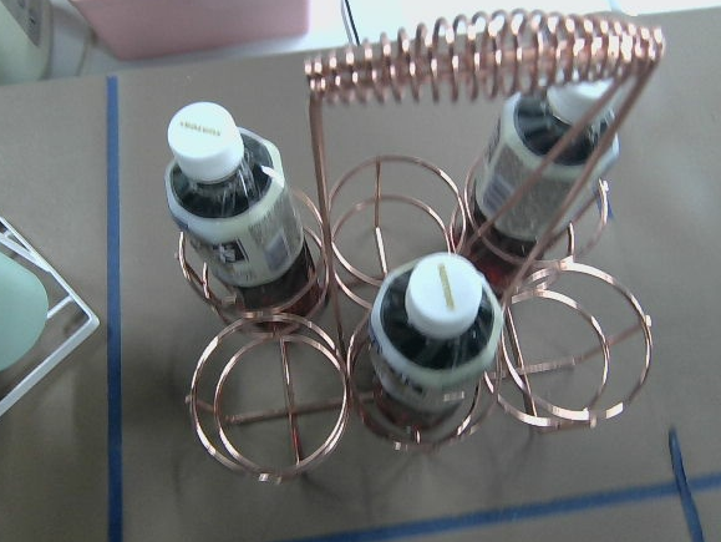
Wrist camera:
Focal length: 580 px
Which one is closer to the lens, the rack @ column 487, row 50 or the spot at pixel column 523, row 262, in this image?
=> The rack @ column 487, row 50 is in front.
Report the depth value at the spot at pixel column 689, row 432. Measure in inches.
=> Approximately 16.7 inches.
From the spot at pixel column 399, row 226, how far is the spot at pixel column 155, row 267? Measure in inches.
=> That's roughly 7.8 inches.
